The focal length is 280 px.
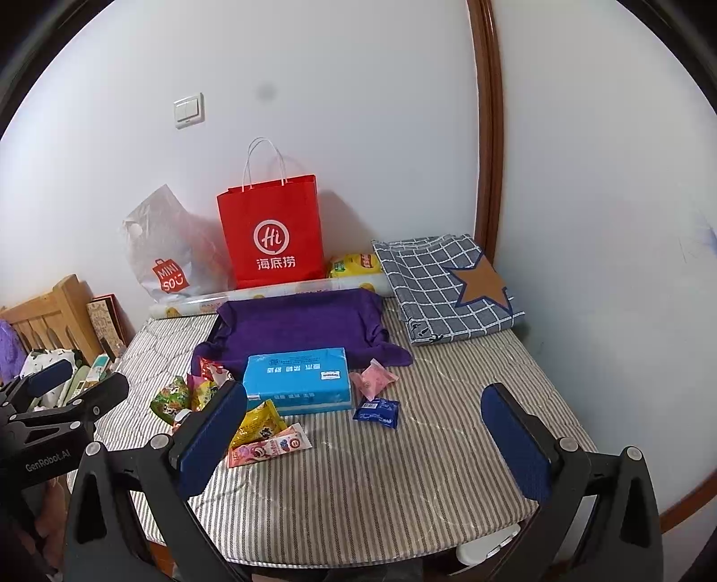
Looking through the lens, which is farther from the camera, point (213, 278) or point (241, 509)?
point (213, 278)

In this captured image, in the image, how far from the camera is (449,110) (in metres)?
0.578

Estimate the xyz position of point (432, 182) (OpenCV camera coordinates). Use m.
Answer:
(0.185, -0.333, 0.685)

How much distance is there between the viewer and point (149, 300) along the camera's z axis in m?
0.730

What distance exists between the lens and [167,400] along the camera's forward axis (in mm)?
311

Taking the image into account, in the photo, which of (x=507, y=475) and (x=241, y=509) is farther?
(x=507, y=475)

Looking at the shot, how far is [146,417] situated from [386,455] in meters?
0.411

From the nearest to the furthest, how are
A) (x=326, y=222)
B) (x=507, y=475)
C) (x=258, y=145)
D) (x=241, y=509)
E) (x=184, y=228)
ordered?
1. (x=241, y=509)
2. (x=507, y=475)
3. (x=184, y=228)
4. (x=258, y=145)
5. (x=326, y=222)

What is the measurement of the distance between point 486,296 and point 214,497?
2.021 ft

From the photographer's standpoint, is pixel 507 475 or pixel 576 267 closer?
pixel 507 475

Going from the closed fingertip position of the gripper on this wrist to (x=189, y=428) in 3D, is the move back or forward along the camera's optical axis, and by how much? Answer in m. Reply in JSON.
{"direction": "back", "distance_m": 0.058}

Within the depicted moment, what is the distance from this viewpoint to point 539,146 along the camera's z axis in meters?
0.456

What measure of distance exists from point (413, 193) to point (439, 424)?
583 millimetres

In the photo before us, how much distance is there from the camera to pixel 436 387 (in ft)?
1.371

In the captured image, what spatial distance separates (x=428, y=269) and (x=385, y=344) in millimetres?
263

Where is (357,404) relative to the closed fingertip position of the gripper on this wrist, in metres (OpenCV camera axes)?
(-0.011, 0.113, 0.268)

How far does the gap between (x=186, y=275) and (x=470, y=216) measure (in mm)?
790

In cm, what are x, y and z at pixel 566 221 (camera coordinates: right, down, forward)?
(42.0, -17.4, 44.2)

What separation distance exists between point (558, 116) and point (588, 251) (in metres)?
0.293

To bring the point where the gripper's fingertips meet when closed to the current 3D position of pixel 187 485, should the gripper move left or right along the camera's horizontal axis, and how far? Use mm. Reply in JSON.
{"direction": "left", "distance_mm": 54}

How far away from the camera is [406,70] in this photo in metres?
0.508

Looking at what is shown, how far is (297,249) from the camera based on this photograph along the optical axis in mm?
611

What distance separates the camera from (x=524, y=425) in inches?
2.93

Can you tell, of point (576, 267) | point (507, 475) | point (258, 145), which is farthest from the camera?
point (258, 145)

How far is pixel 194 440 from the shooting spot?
2.63 inches

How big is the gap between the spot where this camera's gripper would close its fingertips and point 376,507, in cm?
24.1

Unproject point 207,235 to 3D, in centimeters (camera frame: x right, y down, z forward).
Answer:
(-43.9, -19.6, 66.7)
